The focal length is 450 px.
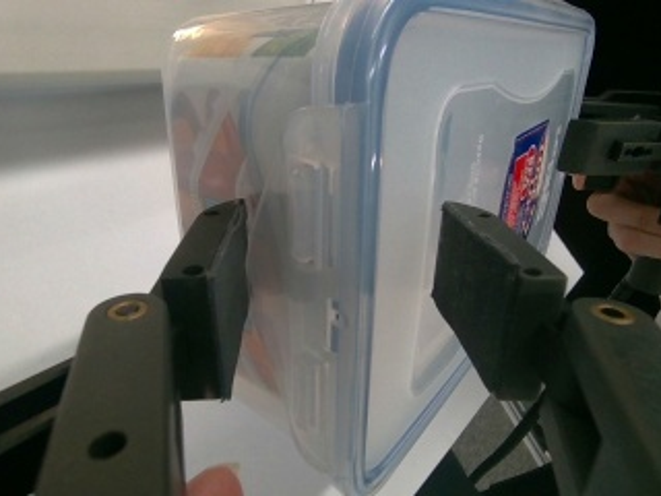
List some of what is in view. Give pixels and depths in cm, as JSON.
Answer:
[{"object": "side latch", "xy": [315, 201], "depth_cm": 10.1}]

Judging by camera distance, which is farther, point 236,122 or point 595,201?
point 595,201

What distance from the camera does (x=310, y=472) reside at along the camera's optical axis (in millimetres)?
231

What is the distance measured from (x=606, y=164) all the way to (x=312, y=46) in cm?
16.4

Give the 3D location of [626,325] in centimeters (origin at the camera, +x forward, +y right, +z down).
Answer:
(7.2, 4.6, 1.2)

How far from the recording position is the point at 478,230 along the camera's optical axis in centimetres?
9.6

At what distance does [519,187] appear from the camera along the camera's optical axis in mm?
212

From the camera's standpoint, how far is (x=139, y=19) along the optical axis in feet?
0.905

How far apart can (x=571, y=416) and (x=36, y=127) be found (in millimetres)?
257

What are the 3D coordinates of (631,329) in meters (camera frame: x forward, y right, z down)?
(0.070, 0.046, 0.013)

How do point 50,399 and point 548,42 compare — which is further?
point 548,42

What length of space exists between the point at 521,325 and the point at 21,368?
188 millimetres

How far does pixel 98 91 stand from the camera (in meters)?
0.254

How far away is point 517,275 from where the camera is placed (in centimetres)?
8.1

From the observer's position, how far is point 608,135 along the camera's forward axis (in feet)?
0.638

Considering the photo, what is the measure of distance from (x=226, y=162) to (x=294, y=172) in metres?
0.038

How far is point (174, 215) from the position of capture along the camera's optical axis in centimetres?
25.0

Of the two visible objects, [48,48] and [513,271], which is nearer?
[513,271]
